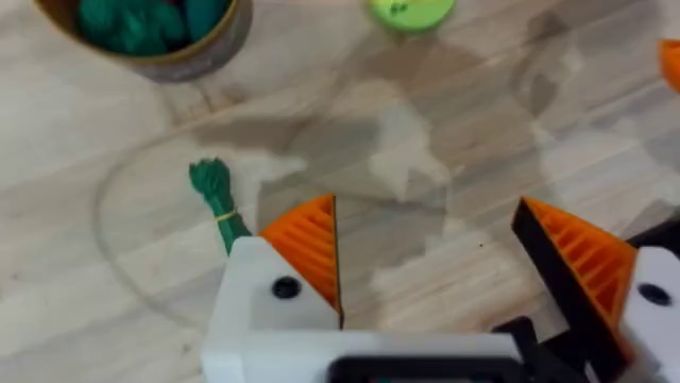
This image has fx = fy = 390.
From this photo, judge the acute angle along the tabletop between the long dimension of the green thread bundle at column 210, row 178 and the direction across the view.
about 65°
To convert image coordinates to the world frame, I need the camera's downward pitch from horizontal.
about 79°
